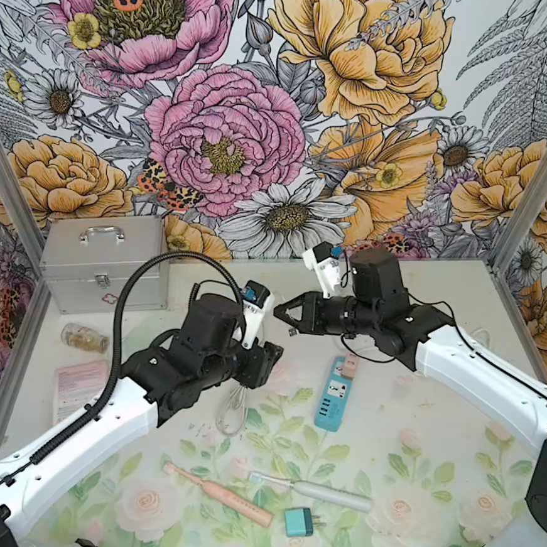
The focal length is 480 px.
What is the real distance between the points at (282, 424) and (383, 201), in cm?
57.6
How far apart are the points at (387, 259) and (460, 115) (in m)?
0.525
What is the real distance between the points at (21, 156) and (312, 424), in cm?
84.1
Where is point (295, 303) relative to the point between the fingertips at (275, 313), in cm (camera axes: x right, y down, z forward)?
3.1, -1.7, -3.7
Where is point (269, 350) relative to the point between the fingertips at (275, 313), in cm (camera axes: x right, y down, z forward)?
-1.3, 5.4, -11.1
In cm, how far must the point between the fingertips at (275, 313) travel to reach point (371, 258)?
21.3
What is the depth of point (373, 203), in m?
1.139
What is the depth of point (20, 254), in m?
1.165
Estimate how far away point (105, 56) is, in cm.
88.2
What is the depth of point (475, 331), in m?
1.092
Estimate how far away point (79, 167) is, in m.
1.059
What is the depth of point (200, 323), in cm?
57.6
